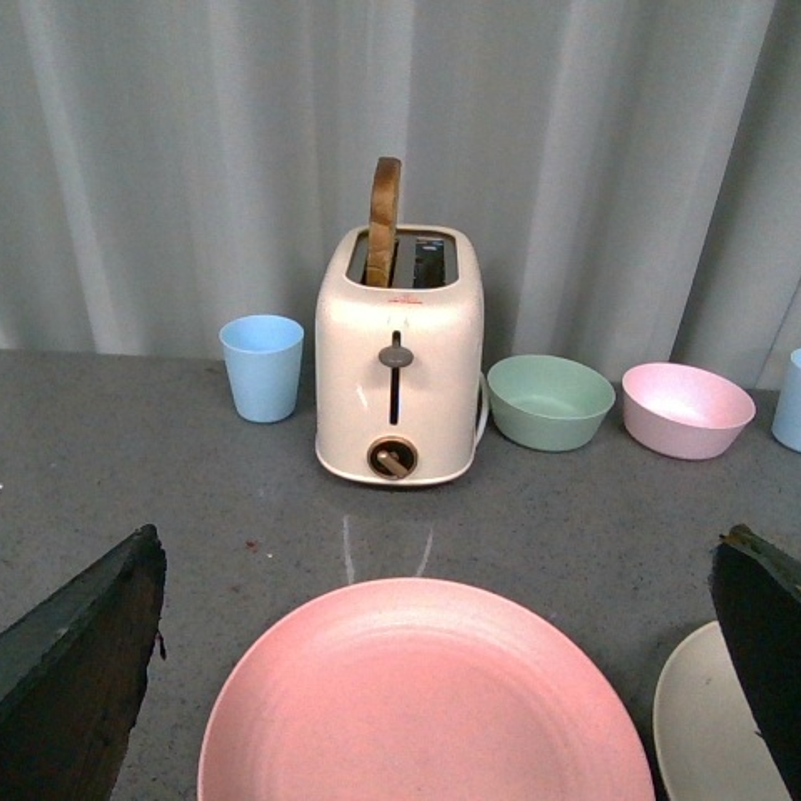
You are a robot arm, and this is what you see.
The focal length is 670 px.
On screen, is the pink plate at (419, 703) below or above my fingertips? below
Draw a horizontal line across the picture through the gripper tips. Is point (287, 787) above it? no
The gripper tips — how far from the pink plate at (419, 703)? 33.2 centimeters
